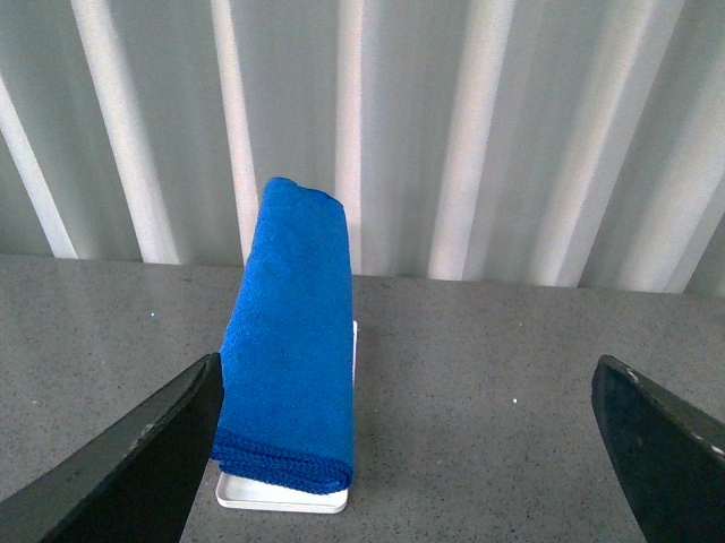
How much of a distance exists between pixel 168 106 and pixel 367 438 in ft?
1.57

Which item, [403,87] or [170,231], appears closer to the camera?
[403,87]

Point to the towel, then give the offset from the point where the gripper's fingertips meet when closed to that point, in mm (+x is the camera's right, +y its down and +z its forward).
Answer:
(289,338), offset (-63, 23, 232)

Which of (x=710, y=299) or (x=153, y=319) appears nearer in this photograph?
(x=153, y=319)

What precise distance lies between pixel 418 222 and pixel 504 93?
0.20 metres

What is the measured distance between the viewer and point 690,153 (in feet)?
1.85

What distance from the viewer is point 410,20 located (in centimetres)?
50.4

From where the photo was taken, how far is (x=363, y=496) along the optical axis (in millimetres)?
379

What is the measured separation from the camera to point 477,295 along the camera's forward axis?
2.139 feet

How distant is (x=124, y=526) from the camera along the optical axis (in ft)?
0.22

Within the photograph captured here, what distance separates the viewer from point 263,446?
269mm

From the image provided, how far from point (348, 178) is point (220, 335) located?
0.854 feet

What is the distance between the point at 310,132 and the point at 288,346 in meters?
0.37

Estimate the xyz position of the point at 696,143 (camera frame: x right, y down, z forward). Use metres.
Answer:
(0.413, -0.168, 0.554)

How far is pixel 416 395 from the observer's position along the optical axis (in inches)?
18.83

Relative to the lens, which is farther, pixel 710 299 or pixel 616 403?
pixel 710 299

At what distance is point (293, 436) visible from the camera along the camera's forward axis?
0.28m

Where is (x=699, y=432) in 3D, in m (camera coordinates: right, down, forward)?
(0.055, 0.025, 0.073)
